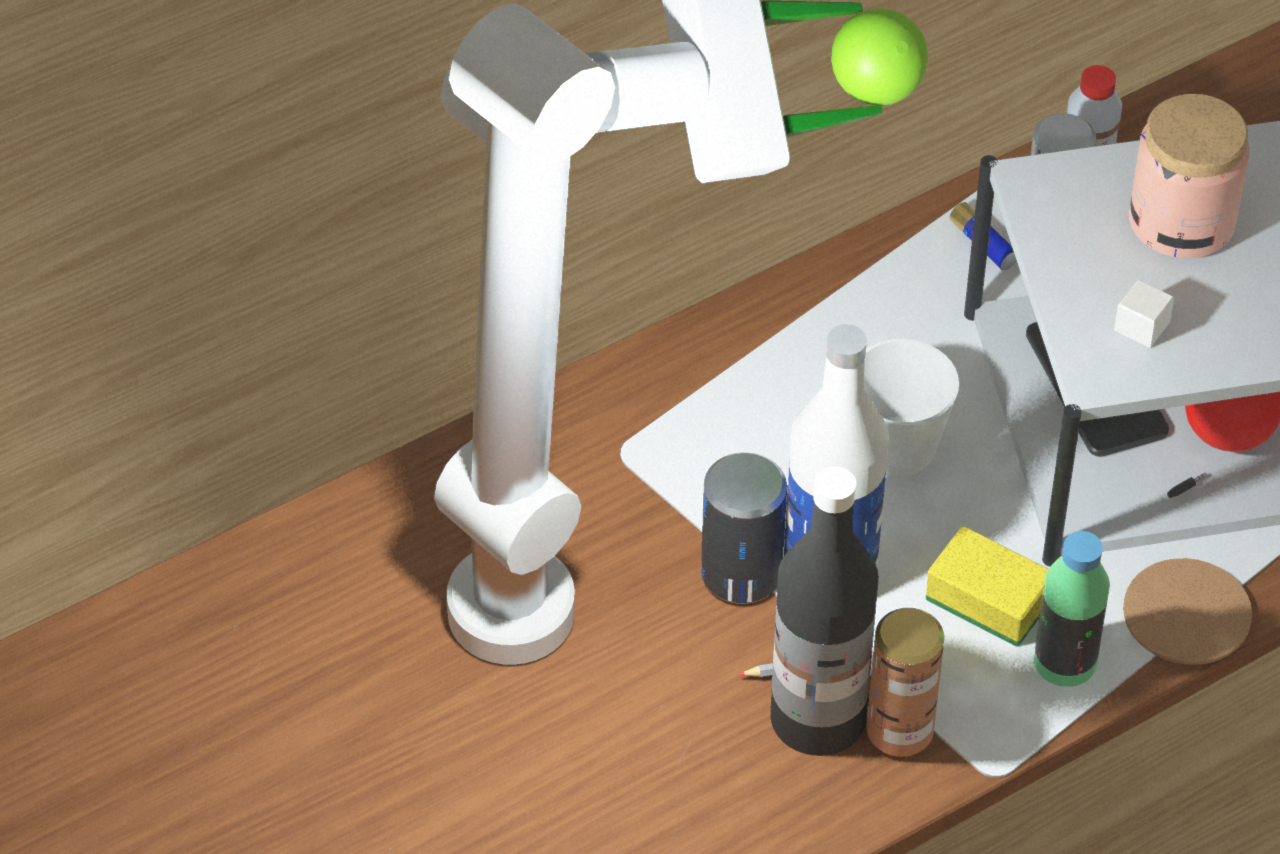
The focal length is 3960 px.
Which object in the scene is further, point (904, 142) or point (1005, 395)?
point (904, 142)

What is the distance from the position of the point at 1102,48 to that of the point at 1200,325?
155.2cm

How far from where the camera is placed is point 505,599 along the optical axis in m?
3.128

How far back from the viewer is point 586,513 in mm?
3260

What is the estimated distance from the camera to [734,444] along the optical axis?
10.833 feet

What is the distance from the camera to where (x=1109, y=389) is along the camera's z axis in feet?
10.142

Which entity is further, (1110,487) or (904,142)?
(904,142)

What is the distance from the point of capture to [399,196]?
4487mm

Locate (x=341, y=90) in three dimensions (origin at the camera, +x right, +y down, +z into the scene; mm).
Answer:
(-346, -390, 4589)

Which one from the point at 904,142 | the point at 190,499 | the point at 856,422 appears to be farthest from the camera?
the point at 904,142

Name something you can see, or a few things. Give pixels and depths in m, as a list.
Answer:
- can [905,681]: 3.023 m
- jar [1189,176]: 3.099 m

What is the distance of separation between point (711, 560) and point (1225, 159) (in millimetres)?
515

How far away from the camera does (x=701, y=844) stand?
306.0 cm

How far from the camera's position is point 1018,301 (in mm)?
3382

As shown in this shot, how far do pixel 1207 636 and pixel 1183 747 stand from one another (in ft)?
2.849

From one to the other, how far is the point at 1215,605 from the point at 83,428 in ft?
4.993

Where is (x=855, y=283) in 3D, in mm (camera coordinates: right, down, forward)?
(186, -124, 3413)

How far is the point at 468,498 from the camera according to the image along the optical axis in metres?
3.051
